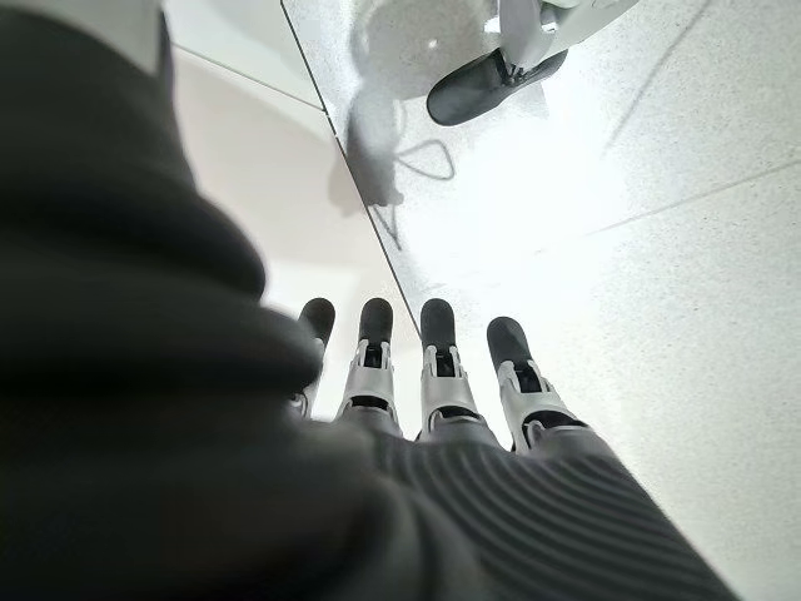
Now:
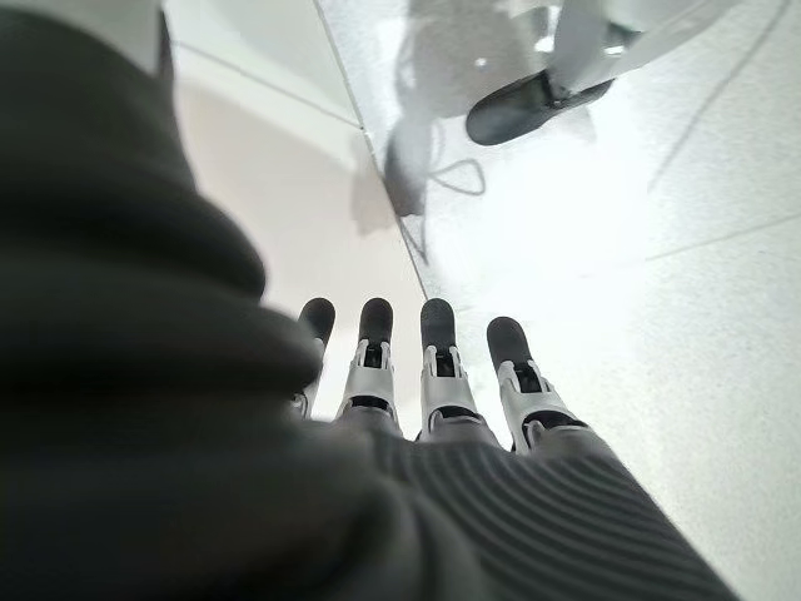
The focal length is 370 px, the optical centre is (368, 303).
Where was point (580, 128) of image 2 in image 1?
[534, 105]
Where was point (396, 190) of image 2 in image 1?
[361, 172]
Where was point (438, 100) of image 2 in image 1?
[398, 81]
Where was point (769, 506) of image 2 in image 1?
[721, 454]
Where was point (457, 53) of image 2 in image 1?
[415, 33]
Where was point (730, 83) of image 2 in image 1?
[673, 58]
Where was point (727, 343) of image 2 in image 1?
[676, 305]
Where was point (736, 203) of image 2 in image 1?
[680, 173]
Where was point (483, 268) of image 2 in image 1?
[450, 246]
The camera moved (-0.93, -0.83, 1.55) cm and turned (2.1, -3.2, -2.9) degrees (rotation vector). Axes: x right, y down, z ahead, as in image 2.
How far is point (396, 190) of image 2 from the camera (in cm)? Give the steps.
Match in image 1: (361, 172)
Lens distortion: small
Without the rotation = (361, 172) rotated by (-2.1, 3.2, 2.9) degrees = (388, 187)
Disparity in x = 388 - 396 = -8 px, too small to triangulate
Depth ≈ 57.4 cm
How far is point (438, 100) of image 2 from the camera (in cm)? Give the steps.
Match in image 1: (398, 81)
Lens distortion: small
Without the rotation = (398, 81) rotated by (-2.1, 3.2, 2.9) degrees = (429, 100)
Disparity in x = 429 - 438 = -9 px, too small to triangulate
Depth ≈ 53.0 cm
